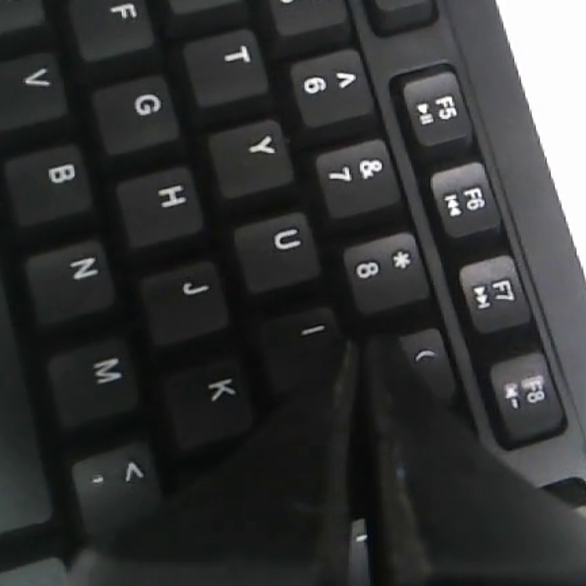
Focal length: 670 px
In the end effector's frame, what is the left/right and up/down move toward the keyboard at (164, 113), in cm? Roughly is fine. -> 4 left, 5 up
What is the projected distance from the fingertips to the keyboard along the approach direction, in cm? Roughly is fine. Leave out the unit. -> 3
